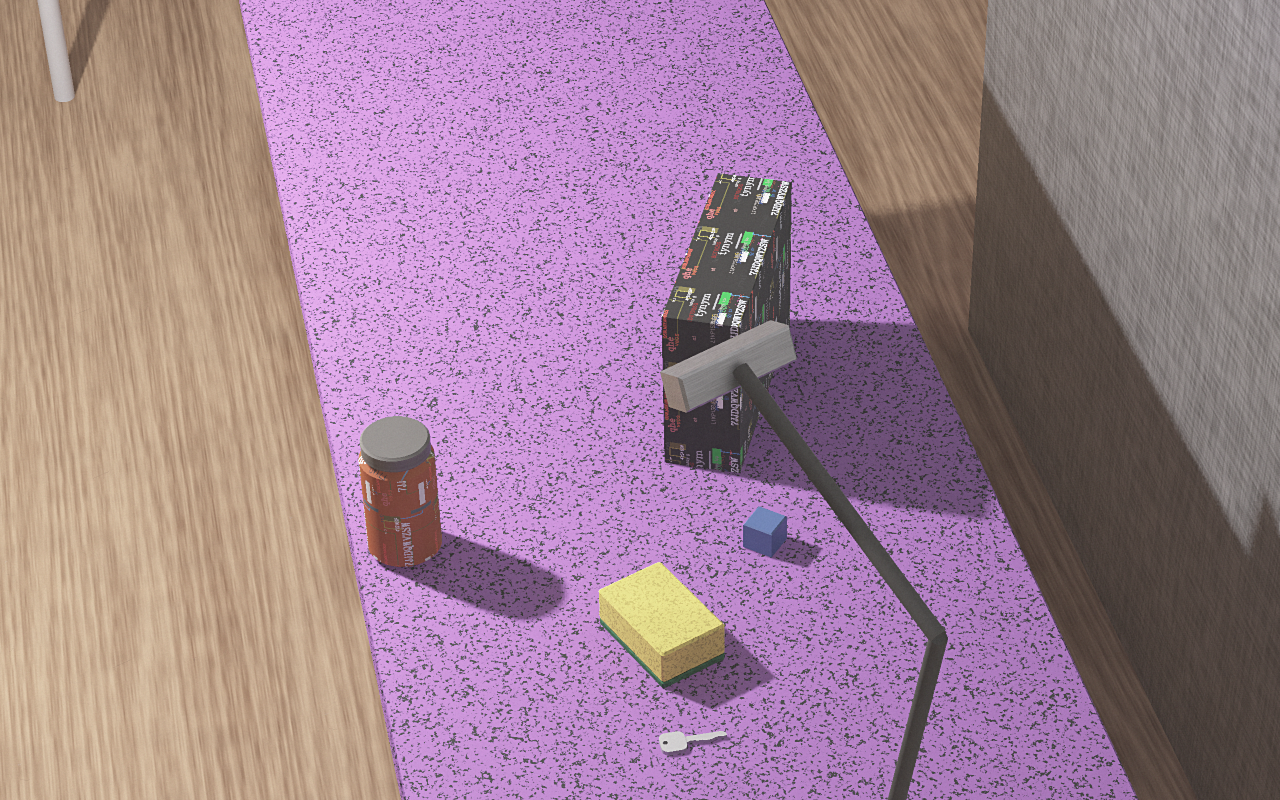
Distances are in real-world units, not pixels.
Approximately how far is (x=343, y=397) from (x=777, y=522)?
0.421 meters

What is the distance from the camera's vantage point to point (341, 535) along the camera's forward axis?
3.355m

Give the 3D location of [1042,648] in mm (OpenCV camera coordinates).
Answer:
(313, 193, 2300)

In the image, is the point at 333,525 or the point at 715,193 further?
the point at 333,525

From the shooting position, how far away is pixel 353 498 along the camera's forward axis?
96.70 inches

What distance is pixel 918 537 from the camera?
7.884 feet

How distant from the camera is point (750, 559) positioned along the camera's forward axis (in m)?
2.387

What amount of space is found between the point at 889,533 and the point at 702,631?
0.718 feet

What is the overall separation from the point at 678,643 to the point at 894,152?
5.803ft

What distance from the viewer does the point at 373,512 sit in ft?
7.722

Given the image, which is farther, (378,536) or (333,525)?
(333,525)

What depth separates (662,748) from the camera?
2.220 meters

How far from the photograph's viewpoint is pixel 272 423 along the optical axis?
11.525 feet

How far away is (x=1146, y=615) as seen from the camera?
308.9cm

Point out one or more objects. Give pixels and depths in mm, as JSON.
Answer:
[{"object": "jar", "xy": [400, 491], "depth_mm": 2330}, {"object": "block", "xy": [765, 531], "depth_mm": 2374}]

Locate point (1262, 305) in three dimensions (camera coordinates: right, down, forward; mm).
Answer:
(553, -84, 2624)

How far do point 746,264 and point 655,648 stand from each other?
358mm

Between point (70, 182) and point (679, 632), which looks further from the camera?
point (70, 182)
